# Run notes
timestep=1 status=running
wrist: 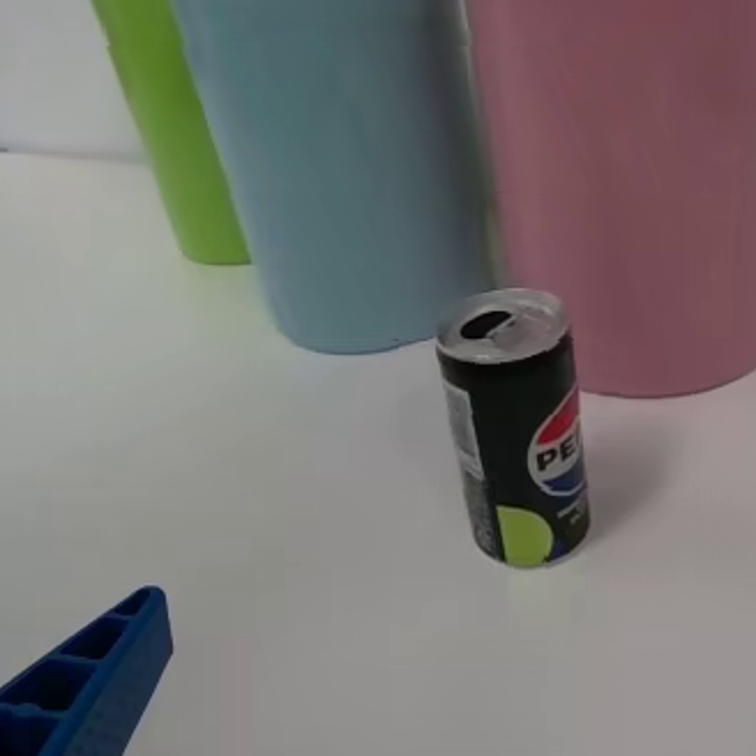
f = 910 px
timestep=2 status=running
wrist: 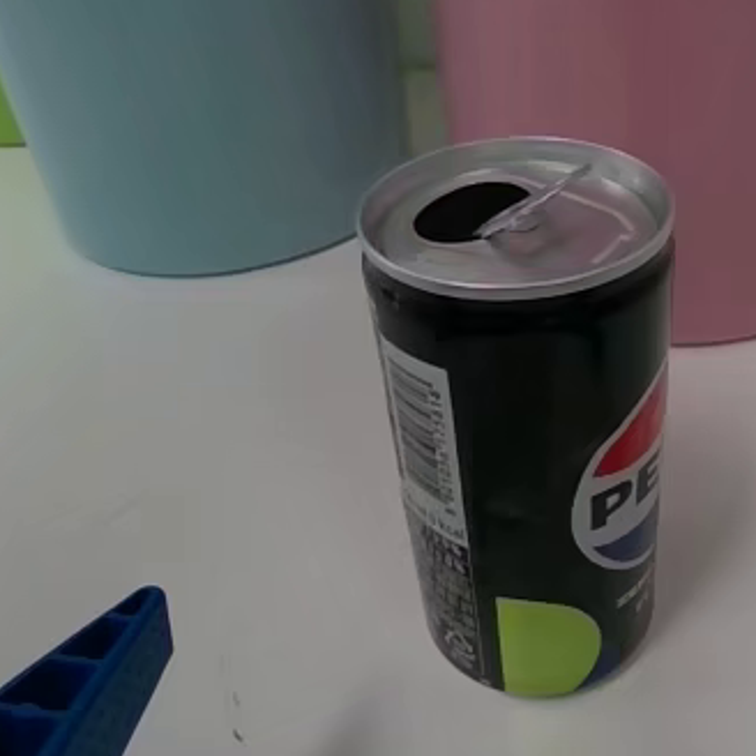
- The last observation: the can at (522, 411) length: 11.3 centimetres
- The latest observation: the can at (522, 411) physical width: 4.8 centimetres
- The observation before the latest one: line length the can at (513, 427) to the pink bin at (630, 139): 14.3 centimetres
